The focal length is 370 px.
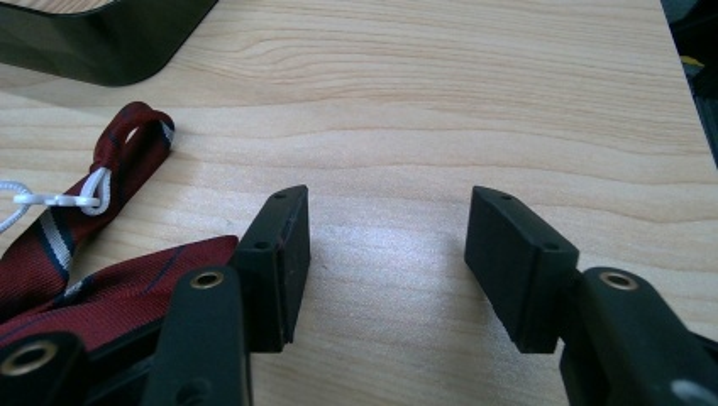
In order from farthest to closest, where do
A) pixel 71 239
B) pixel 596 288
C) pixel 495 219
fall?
pixel 71 239 > pixel 495 219 > pixel 596 288

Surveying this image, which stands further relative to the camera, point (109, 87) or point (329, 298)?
point (109, 87)

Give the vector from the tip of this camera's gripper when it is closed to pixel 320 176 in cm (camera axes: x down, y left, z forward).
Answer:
(-1.5, 2.1, 1.1)

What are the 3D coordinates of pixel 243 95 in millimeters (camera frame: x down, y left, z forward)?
(-41, 44, 142)

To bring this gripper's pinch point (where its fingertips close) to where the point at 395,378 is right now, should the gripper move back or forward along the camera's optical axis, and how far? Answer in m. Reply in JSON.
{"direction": "back", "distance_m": 0.018}

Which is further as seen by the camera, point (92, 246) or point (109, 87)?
point (109, 87)

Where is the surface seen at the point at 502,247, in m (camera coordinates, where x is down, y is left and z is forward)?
(0.010, -0.030, 0.078)

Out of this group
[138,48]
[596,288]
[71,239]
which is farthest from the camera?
[138,48]

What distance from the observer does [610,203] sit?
0.389 ft

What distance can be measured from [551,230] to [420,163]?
2.37 inches

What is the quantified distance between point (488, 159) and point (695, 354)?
8.6 centimetres

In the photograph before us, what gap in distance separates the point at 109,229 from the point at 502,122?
13.8 cm

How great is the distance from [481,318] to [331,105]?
0.09 metres

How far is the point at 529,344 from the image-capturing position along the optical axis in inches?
2.82

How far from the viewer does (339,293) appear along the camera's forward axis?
0.10 m

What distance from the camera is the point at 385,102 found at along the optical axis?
0.459 feet

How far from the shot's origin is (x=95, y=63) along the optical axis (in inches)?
5.25

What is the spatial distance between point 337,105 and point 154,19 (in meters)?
0.07

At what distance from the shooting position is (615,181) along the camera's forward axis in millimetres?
123

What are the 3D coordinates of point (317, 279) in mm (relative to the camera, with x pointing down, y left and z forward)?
(22, 12, 107)

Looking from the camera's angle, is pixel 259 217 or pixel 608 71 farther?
pixel 608 71

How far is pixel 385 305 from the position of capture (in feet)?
0.34

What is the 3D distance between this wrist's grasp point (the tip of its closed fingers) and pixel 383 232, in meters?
0.003

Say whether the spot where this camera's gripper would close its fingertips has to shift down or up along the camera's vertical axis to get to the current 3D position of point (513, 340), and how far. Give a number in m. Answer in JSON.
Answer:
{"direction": "down", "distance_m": 0.021}

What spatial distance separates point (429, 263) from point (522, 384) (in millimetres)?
39

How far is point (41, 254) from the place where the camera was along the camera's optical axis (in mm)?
97

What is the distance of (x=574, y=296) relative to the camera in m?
0.06
